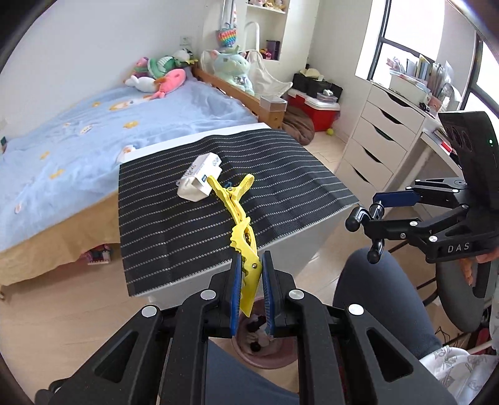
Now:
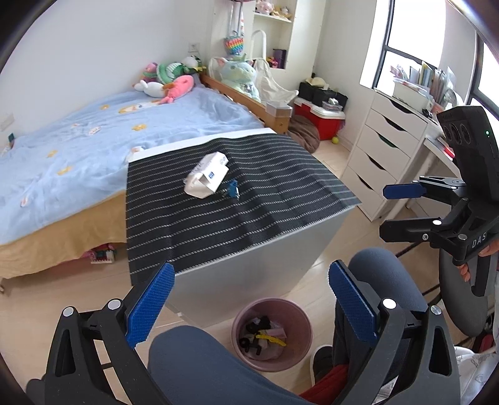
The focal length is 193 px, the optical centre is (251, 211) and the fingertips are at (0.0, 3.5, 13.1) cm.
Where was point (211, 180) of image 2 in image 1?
[204, 183]
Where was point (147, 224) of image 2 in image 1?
[141, 231]
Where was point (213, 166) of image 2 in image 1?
[206, 169]
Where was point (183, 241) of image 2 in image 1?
[178, 248]
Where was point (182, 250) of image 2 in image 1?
[177, 258]
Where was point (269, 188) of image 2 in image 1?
[264, 189]
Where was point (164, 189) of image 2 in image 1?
[157, 192]
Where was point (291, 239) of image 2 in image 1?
[287, 241]
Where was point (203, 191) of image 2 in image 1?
[196, 194]
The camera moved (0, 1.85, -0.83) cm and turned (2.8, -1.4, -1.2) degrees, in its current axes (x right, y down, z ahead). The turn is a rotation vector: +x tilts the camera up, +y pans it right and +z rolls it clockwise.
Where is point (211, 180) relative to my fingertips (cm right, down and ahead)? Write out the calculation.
Match in image 1: (204, 183)
Lens distortion: small
Corrected for the turn = (204, 183) rotated by (-2.8, 1.4, 1.2) degrees = (210, 192)
Parallax in y = 192 - 180 = 12 px
Pixels from centre = 192 - 211 = -19 px
Depth = (focal length × move down - pixels from centre × move ahead) / parallax = (193 × 1.85 - (-19) × (-0.83)) / 12 = (357.05 - 15.77) / 12 = 341.28 / 12 = 28.4 cm
Right of the camera ≈ -6.2 cm
Down from the camera ≈ -4.7 cm
From the fingertips = (right, down, depth) - fingertips = (-6.2, -4.7, 28.4) - (0.0, 3.5, 13.1) = (-6.2, -8.2, 15.3) cm
Would closing now pinch that exact spot? no
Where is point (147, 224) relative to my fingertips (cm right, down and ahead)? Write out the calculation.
Match in image 1: (141, 231)
Lens distortion: large, but it mostly cancels out here
Corrected for the turn = (141, 231) rotated by (-2.8, 1.4, 1.2) degrees = (146, 238)
Parallax in y = 238 - 224 = 14 px
Pixels from centre = 238 - 211 = 27 px
Depth = (focal length × move down - pixels from centre × move ahead) / parallax = (193 × 1.85 - 27 × (-0.83)) / 14 = (357.05 - (-22.41)) / 14 = 379.46 / 14 = 27.1 cm
Right of the camera ≈ -16.4 cm
Down from the camera ≈ 2.1 cm
From the fingertips = (right, down, depth) - fingertips = (-16.4, 2.1, 27.1) - (0.0, 3.5, 13.1) = (-16.4, -1.4, 14.0) cm
Would closing now pinch that exact spot? no
